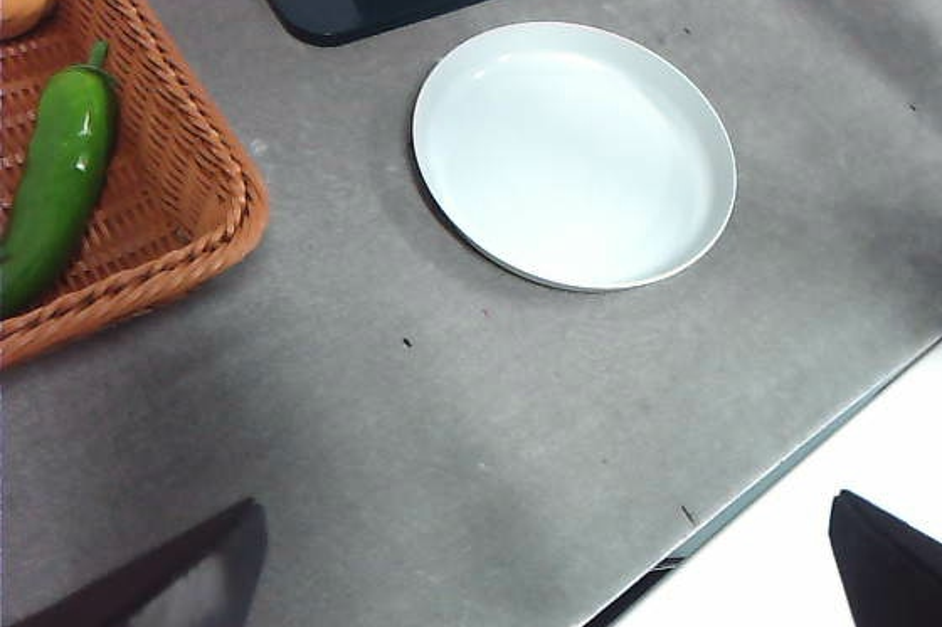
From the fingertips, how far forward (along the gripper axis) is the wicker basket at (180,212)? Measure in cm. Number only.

24.8

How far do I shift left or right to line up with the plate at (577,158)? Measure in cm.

1.4 right

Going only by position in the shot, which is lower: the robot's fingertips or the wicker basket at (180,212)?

the robot's fingertips

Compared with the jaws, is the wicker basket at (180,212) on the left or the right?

left

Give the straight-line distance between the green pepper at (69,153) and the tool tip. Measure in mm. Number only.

320

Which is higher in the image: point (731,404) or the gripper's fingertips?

point (731,404)

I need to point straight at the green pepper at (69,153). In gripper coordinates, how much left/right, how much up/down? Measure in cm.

21.3 left, then 2.6 up

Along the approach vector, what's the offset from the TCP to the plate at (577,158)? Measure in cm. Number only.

34.3

